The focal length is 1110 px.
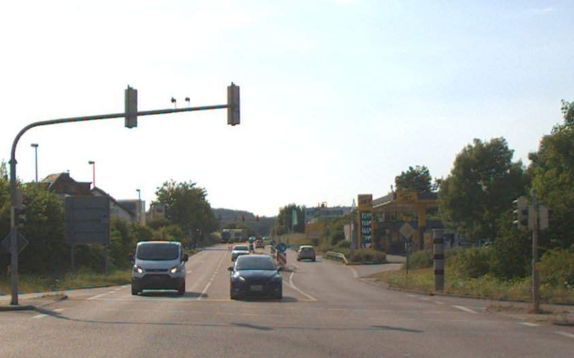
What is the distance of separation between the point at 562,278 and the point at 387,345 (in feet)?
66.7

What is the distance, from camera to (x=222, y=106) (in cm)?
3354

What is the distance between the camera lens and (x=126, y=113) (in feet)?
112

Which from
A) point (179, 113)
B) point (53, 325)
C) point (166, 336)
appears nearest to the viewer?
point (166, 336)

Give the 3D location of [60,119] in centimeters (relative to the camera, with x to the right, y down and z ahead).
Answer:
(-695, -173, 3396)

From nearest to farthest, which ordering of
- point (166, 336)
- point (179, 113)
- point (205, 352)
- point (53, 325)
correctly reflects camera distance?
1. point (205, 352)
2. point (166, 336)
3. point (53, 325)
4. point (179, 113)

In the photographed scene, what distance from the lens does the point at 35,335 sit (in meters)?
21.3

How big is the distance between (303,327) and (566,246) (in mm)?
24131

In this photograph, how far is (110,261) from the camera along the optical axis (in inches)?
2751

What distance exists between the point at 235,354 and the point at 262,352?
1.77 feet

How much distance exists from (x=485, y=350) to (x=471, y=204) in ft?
178

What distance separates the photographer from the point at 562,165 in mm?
65096

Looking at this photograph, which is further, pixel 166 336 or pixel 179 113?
pixel 179 113

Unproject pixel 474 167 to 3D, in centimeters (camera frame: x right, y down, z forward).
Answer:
(1232, -69, 7330)

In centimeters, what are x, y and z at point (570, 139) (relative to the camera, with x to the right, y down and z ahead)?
(1634, -213, 6473)

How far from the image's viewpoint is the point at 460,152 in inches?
2881

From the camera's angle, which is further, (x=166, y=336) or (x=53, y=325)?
(x=53, y=325)

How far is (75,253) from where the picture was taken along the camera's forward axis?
222 feet

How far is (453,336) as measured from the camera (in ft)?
71.2

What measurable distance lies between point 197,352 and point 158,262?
23.5 meters

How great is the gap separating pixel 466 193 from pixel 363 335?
51.3m

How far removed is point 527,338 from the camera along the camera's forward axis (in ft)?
70.0
